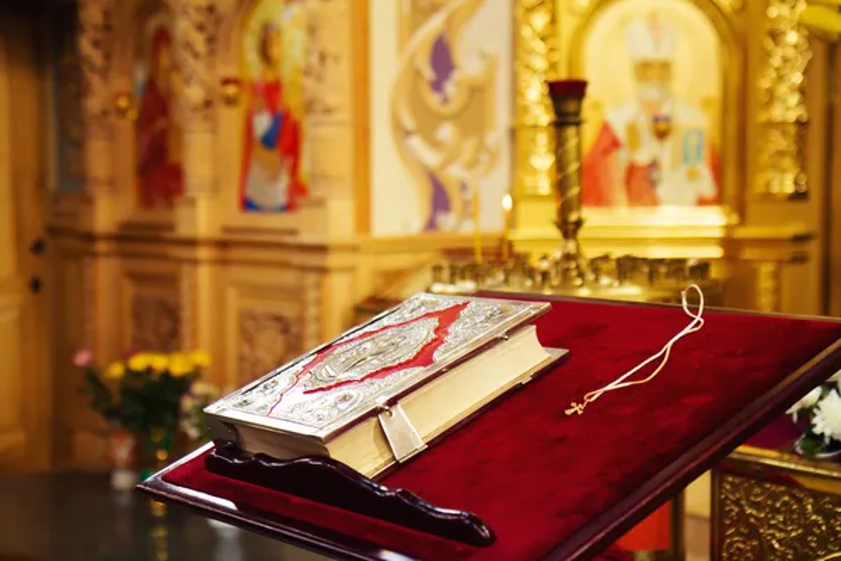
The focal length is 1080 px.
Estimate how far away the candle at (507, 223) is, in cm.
352.7
